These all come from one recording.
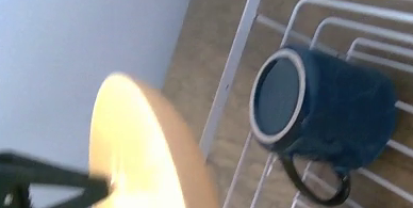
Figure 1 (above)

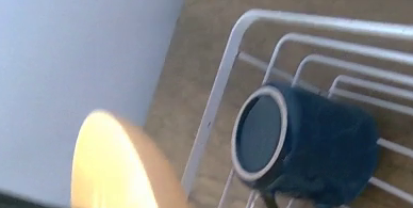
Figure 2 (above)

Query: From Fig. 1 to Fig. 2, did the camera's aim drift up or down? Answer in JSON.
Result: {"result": "up"}
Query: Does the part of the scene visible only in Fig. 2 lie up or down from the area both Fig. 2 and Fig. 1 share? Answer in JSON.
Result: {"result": "up"}
